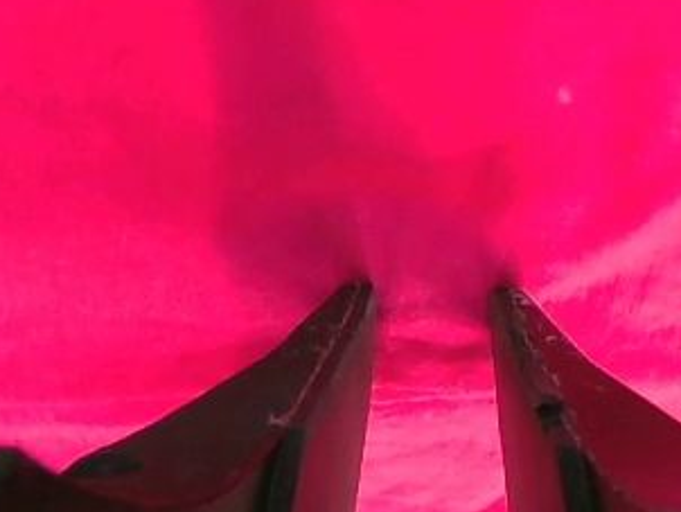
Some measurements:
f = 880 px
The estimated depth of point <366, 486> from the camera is 18.0 cm.
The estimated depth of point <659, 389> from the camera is 16.7 cm.
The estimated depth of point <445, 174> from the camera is 13.4 cm.
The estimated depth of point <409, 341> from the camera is 15.7 cm.
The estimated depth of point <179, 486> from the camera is 7.0 cm.
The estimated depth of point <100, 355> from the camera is 15.8 cm.
